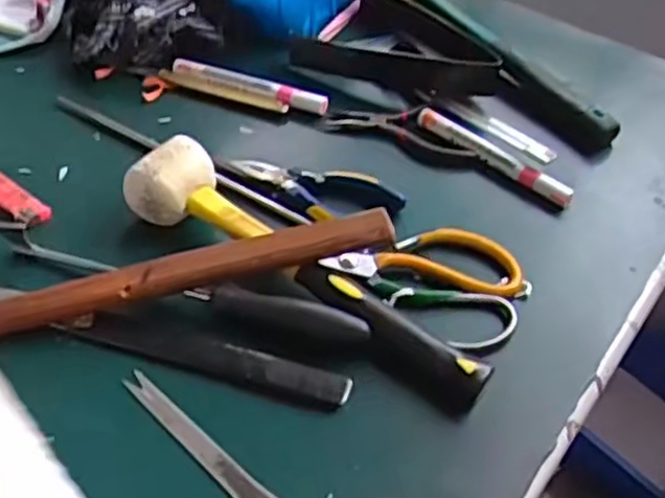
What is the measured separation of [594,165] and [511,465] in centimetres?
29.5

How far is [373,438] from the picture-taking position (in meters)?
0.452

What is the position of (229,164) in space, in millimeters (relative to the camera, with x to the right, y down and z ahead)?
(-80, -65, 597)

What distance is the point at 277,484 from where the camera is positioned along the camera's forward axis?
0.430 meters

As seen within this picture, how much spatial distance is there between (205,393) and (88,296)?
0.096 m

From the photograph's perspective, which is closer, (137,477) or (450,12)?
(137,477)

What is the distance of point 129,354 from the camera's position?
483 millimetres

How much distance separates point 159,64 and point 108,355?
1.028ft

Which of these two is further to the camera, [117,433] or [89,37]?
[89,37]

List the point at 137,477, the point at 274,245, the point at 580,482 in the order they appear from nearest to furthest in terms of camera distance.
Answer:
the point at 137,477, the point at 274,245, the point at 580,482

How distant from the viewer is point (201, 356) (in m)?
0.477

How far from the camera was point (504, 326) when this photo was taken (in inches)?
19.83

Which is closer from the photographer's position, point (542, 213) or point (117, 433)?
point (117, 433)

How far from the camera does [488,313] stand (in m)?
0.515

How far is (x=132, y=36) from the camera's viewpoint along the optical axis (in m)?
0.658

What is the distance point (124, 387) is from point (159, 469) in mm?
57

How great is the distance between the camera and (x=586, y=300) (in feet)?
1.756

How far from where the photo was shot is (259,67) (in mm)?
696

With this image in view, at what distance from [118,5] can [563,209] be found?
0.414 m

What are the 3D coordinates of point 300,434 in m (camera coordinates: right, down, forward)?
(-0.019, 0.108, 0.448)

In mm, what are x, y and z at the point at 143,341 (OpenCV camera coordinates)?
(-120, 59, 488)

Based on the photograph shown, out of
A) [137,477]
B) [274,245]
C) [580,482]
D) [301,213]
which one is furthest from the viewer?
[580,482]

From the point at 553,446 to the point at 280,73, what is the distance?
0.403 m
